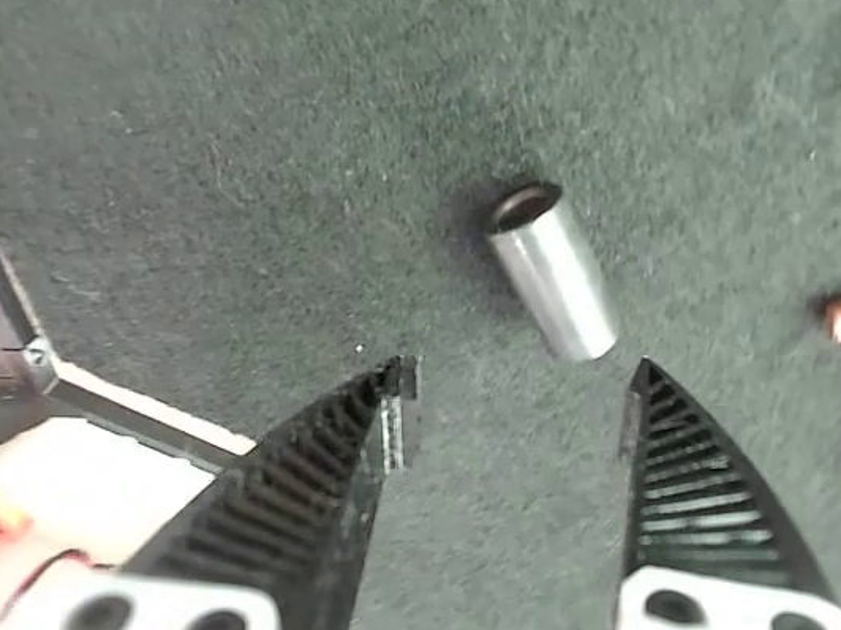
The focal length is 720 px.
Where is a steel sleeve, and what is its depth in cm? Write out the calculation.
Location: (552, 277)
Edges: (512, 191), (597, 359)
Apparent span = sqrt((597 - 512)**2 + (359 - 191)**2) = 188 px
Physical span ~ 4.3 cm
Distance from the camera = focal length * physical span / apparent span = 720 * 4.3 / 188 = 16.5 cm
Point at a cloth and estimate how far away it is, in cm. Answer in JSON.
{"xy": [248, 90], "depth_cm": 14.9}
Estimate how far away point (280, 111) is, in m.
0.151
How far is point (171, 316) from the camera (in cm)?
17.7
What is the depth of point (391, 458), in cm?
12.2
